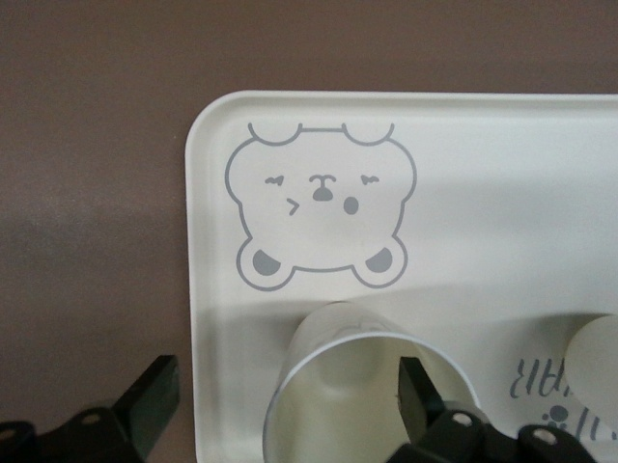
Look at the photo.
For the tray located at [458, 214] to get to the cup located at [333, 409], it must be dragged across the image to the left.
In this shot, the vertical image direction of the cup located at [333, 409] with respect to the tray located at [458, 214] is down.
